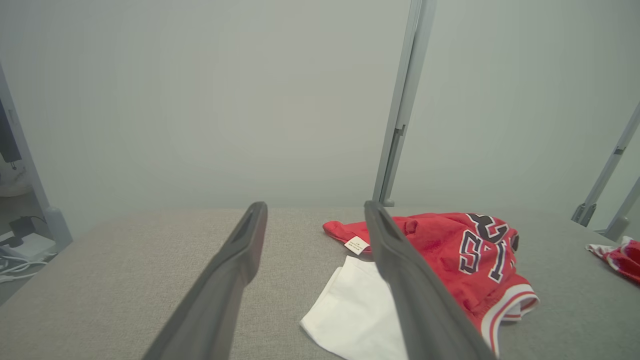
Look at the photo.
pixel of the crumpled red garment	(450, 250)
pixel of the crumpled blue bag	not visible
pixel of the white tag	(356, 244)
distant one of the spot at pixel (515, 218), the spot at pixel (133, 265)	the spot at pixel (515, 218)
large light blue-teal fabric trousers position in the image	no large light blue-teal fabric trousers in view
camera-to-spot at pixel (77, 149) distance	0.61 m
